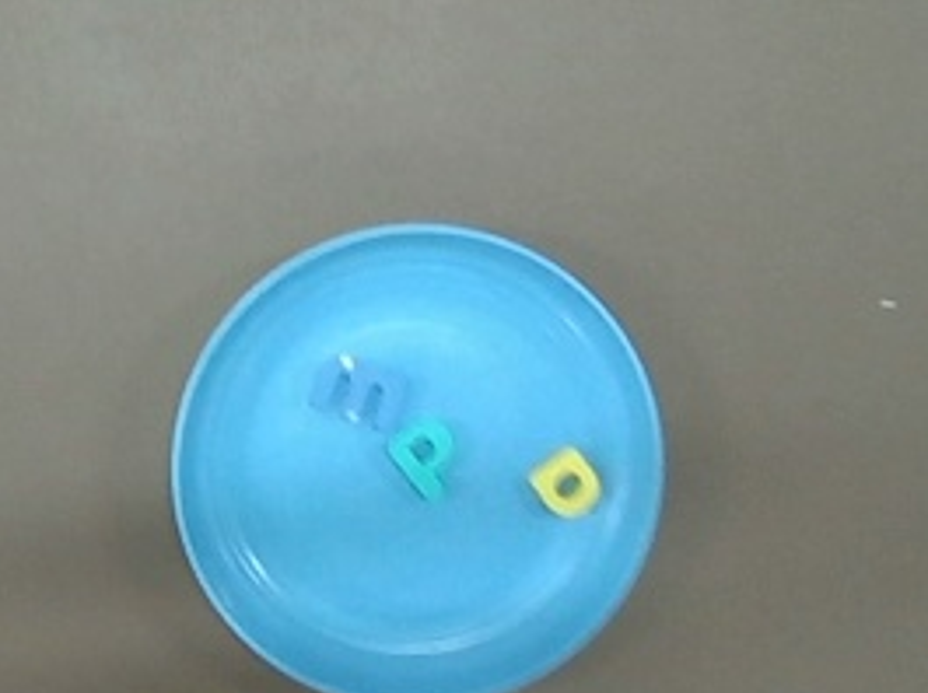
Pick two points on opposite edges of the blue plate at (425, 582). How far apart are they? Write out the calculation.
True size ~ 19.8 cm
Opposite edges: (173, 467), (663, 467)
Size in pixels = 663 - 173 = 490 px
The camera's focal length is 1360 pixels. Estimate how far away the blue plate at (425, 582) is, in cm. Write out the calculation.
Depth = focal length * true size / size in pixels = 1360 * 19.8 / 490 = 55.0 cm
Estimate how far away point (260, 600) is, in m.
0.563
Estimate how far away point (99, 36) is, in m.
0.548
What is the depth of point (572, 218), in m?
0.560
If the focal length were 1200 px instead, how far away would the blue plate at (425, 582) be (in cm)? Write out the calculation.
Depth = focal length * true size / size in pixels = 1200 * 19.8 / 490 = 48.5 cm
